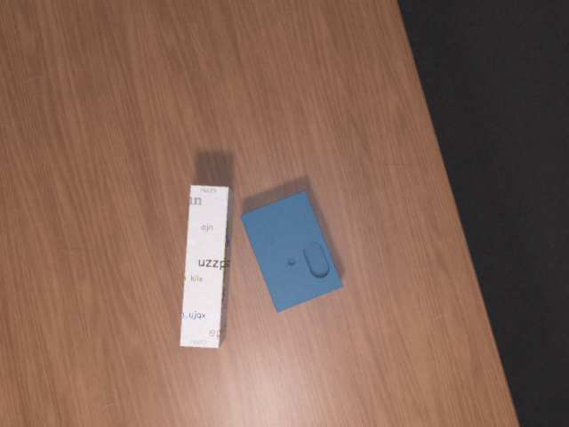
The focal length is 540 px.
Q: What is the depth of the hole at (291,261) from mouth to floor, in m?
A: 0.004
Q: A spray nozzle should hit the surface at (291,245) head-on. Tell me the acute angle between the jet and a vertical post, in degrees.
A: 0
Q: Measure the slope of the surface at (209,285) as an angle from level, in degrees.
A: 0
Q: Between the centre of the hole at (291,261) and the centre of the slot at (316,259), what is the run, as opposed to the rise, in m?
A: 0.023
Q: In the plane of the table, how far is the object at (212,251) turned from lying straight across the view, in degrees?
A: 87
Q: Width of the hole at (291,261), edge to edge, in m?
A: 0.008
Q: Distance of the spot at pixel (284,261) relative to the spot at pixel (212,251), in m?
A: 0.071
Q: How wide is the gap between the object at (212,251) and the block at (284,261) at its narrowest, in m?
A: 0.009
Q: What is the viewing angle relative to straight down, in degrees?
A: 5
